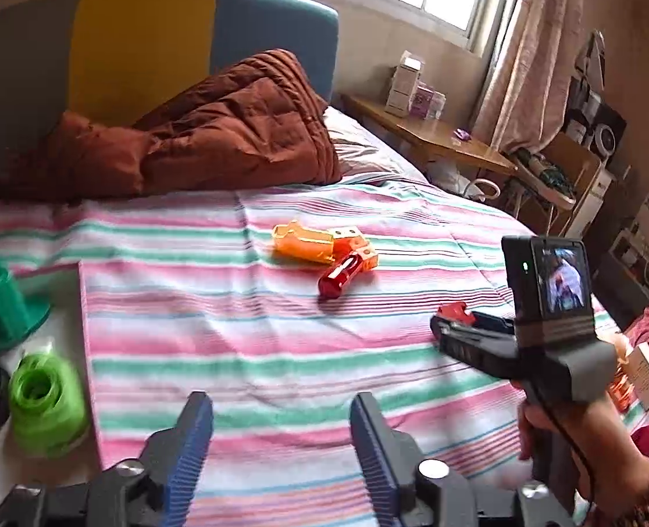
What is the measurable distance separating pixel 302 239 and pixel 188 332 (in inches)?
6.40

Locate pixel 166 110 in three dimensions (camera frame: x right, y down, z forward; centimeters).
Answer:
(-29.2, -30.4, 59.7)

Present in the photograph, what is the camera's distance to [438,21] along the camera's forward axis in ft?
4.33

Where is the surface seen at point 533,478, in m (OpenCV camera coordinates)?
(0.173, 0.160, 0.210)

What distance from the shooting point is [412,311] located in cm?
37.3

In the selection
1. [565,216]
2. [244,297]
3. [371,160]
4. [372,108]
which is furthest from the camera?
[565,216]

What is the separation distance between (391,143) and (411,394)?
3.119 feet

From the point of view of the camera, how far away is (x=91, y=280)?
271 millimetres

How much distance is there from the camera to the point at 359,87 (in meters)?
1.32

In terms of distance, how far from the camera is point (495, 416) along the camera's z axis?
0.28 metres

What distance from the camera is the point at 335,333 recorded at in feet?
1.03

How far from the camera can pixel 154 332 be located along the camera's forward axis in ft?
0.83

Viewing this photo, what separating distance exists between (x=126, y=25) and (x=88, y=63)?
13.6 cm

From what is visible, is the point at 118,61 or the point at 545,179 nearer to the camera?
the point at 118,61

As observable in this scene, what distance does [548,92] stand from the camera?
137.4 cm

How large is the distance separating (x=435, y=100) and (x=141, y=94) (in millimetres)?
1153

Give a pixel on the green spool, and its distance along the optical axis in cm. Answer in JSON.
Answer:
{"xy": [47, 402], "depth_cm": 14.1}

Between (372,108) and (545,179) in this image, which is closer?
(372,108)
